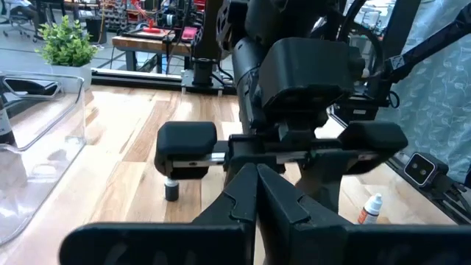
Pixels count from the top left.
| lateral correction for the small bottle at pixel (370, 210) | Right |
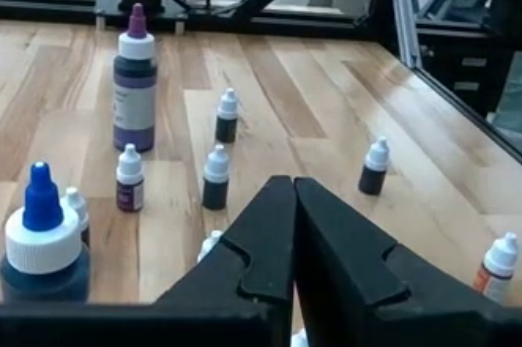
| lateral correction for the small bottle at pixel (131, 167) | Left |
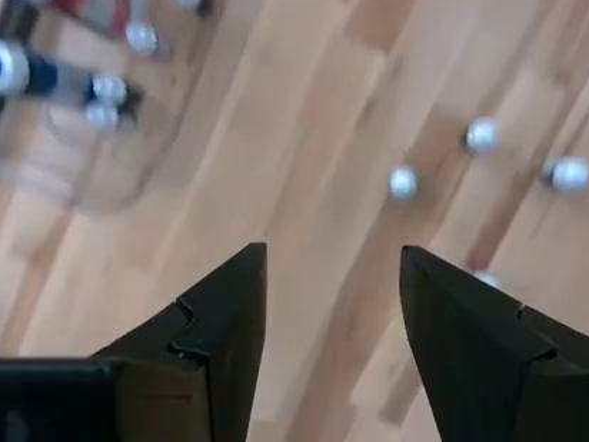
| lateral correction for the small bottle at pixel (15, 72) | Left |
